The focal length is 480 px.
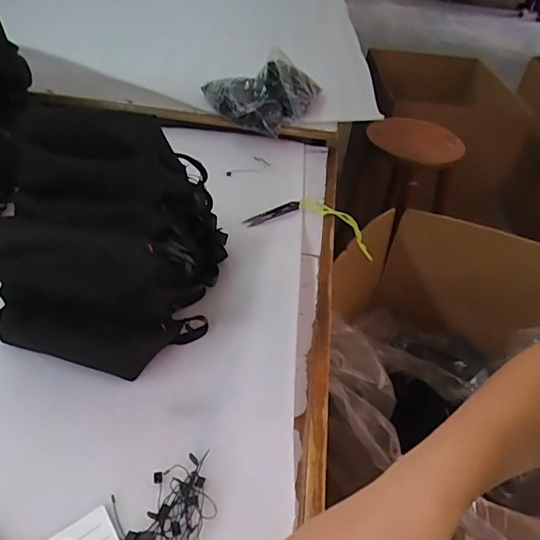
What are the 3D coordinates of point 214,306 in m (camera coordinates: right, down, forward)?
(-0.064, 0.042, 0.553)

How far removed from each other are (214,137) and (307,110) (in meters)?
0.18

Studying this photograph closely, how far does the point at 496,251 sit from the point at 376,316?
31.9cm

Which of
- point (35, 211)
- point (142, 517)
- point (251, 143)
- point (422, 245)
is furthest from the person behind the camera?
point (422, 245)

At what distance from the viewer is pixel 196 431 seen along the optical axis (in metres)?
0.45

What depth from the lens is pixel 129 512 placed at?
1.286ft

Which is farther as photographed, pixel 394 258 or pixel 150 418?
pixel 394 258

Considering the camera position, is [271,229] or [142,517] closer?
[142,517]

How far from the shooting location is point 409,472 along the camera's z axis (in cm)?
27.2

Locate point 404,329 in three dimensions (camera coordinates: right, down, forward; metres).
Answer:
(0.343, 0.153, 1.219)

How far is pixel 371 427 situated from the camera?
64.6cm

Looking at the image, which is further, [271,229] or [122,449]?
[271,229]

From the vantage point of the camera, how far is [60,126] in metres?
0.51

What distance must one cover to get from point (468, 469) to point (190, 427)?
262 millimetres

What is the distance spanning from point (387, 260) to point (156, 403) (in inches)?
30.94

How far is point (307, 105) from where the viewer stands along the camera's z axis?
882 millimetres

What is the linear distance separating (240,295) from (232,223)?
139 millimetres

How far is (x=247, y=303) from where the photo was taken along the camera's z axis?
22.63 inches

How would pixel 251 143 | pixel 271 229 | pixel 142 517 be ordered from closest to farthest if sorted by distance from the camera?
pixel 142 517
pixel 271 229
pixel 251 143

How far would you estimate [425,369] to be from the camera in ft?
3.51

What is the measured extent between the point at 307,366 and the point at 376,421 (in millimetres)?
194

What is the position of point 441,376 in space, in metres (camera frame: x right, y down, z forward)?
(0.393, 0.245, 1.093)

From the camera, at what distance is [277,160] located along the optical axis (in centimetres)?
84.4
